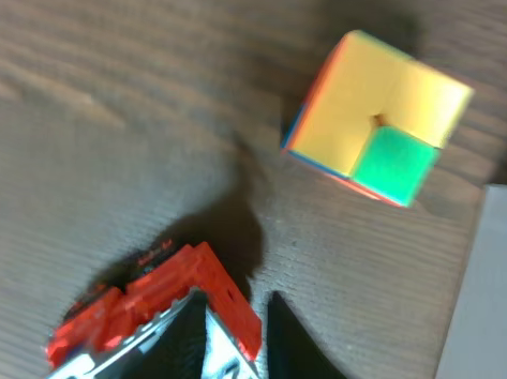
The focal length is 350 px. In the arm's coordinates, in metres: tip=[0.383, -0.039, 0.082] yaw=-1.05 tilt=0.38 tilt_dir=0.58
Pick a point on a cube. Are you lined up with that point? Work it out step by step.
Cube: pixel (384, 106)
Where the gripper would land: (232, 238)
Offset right in the image: about 0.055 m
Offset up in the image: about 0.062 m
Image right, in the arm's axes = (cos(yaw), sin(yaw)) = (cos(-1.05), sin(-1.05)) = (0.498, -0.867)
Image up, in the arm's axes = (-sin(yaw), cos(yaw)) = (0.867, 0.498)
Move = offset right * image right + offset up * image up = 0.055 * (0.498, -0.867) + 0.062 * (0.867, 0.498) = (0.081, -0.017) m
Goal = tip + move = (0.383, -0.039) + (0.081, -0.017) = (0.464, -0.056) m
Length of the move = sqrt(0.081^2 + (-0.017)^2) = 0.083 m
Lined up (within 0.02 m)? 0.083 >= 0.02, so no
